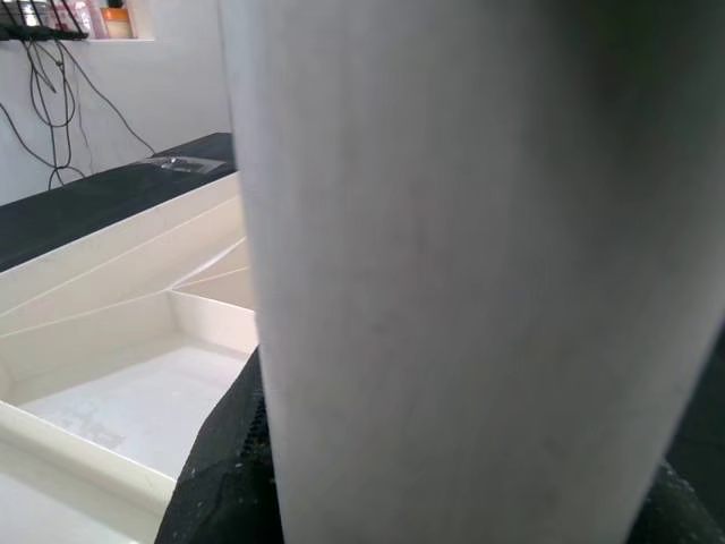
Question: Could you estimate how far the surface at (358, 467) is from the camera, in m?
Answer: 0.060

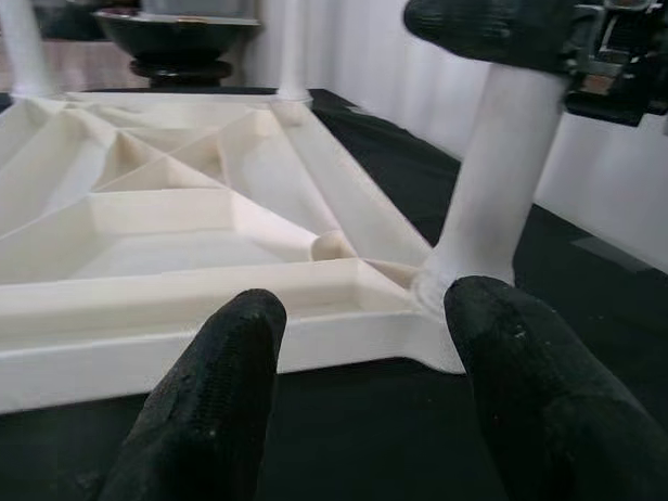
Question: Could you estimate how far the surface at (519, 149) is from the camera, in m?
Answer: 0.209

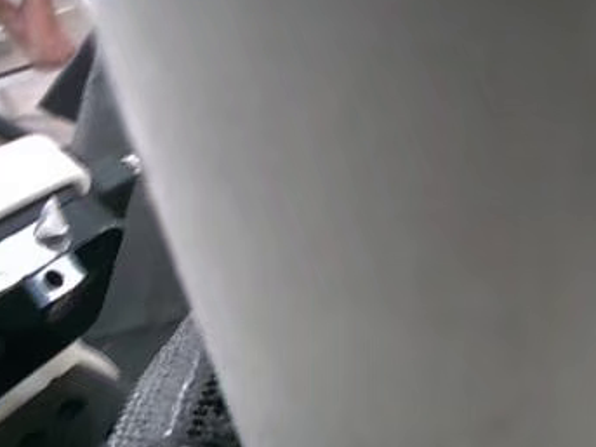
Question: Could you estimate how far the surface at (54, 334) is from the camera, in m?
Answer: 0.155

